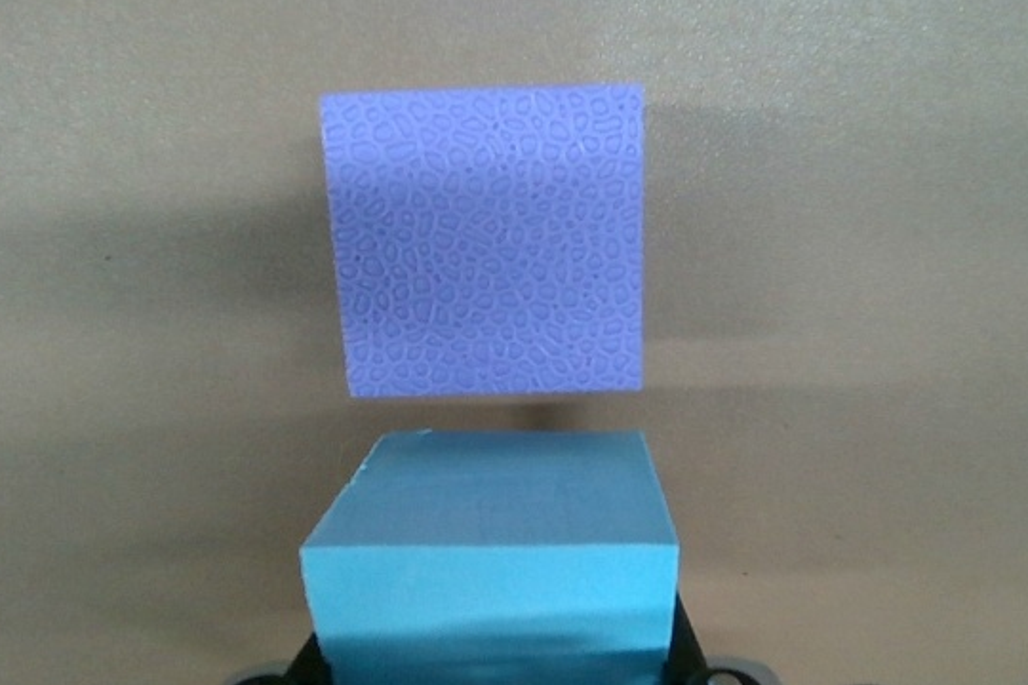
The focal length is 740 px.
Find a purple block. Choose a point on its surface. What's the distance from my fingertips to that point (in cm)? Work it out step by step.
Where the fingertips would meet: pixel (510, 621), depth ≈ 16.4 cm
Purple block: pixel (488, 240), depth ≈ 13.6 cm
Forward = object depth - fingertip depth = 13.6 - 16.4 = -2.8 cm
Right of the fingertips ≈ -0.2 cm
Down from the fingertips ≈ -8.0 cm
Total distance = √(forward² + right² + down²) = √((-2.8)² + (-0.2)² + (-8.0)²) = 8.5 cm
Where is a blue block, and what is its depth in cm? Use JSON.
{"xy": [492, 581], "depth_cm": 11.7}
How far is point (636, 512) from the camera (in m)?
0.127
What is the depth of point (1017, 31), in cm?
18.4
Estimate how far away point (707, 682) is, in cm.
11.5
